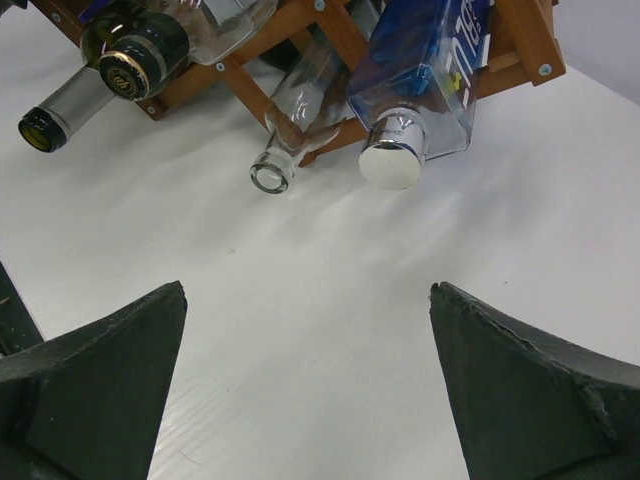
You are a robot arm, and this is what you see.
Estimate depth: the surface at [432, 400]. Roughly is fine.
30 cm
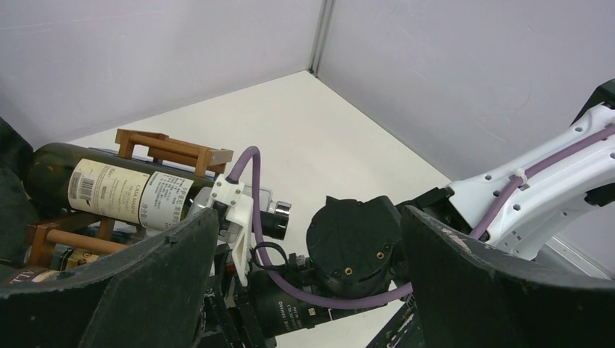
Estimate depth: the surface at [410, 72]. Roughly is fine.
87 cm
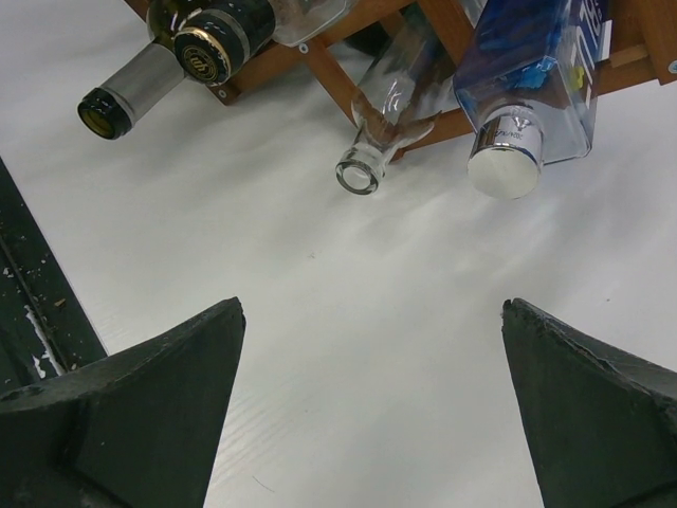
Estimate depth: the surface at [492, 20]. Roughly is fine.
26 cm
